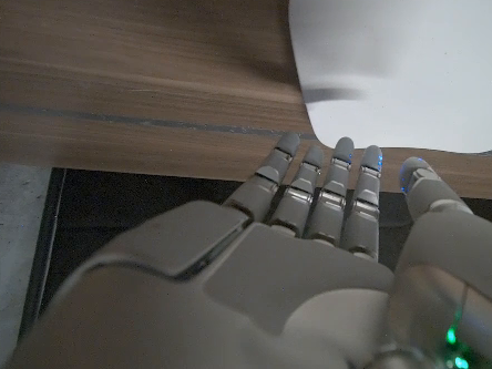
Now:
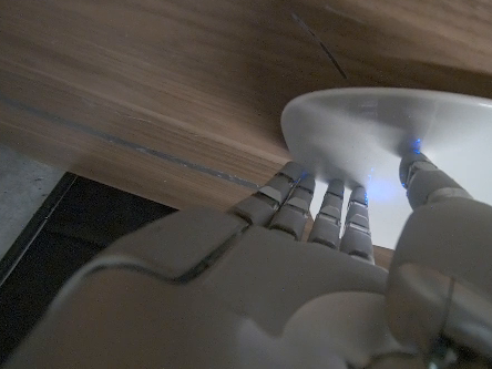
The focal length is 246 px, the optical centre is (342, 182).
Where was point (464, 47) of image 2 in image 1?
out of view
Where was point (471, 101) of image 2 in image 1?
out of view
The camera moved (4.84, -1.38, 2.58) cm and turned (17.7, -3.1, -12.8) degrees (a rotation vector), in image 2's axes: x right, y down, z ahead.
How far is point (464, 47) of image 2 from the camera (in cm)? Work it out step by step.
In image 1: out of view, so can't triangulate
Depth: about 9.1 cm
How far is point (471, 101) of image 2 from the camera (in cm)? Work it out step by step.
In image 1: out of view, so can't triangulate
Depth: about 9.8 cm
